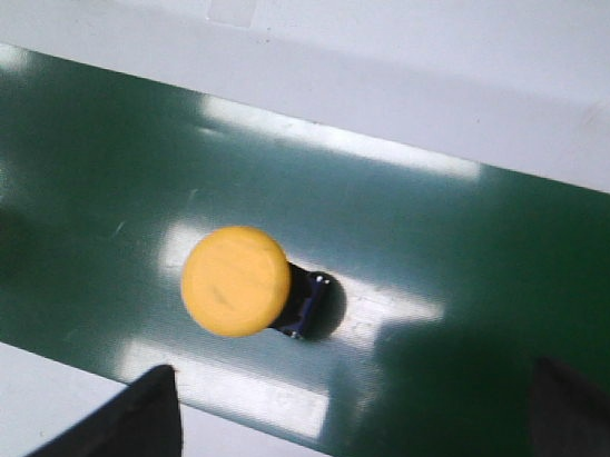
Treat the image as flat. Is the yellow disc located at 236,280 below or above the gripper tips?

Above

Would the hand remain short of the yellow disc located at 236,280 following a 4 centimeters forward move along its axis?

Yes

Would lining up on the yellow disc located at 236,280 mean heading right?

No

